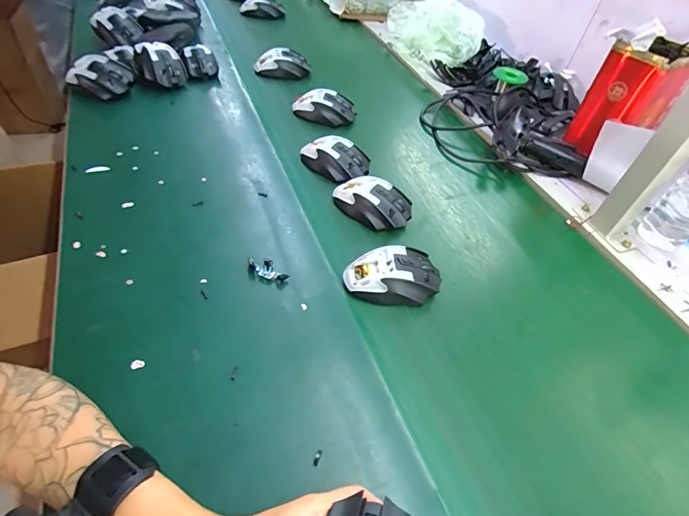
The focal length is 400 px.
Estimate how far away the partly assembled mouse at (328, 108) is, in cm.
75.6
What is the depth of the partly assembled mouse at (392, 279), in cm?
49.5
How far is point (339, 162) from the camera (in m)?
0.633
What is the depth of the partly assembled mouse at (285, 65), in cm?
86.3
